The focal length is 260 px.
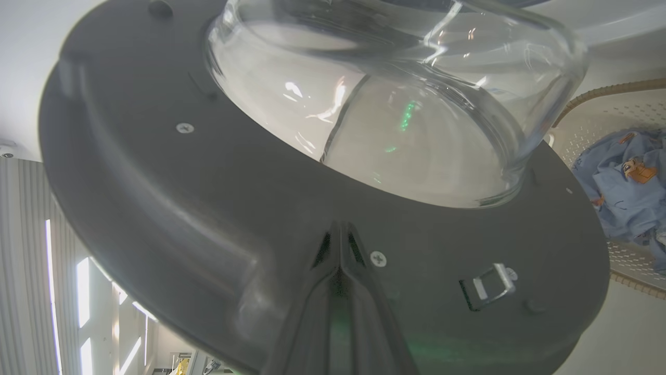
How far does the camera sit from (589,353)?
41.1cm

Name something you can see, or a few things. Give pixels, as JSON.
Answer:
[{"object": "screw", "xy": [378, 258]}, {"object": "small metal latch", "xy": [489, 284]}]

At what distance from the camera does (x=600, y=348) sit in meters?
0.40
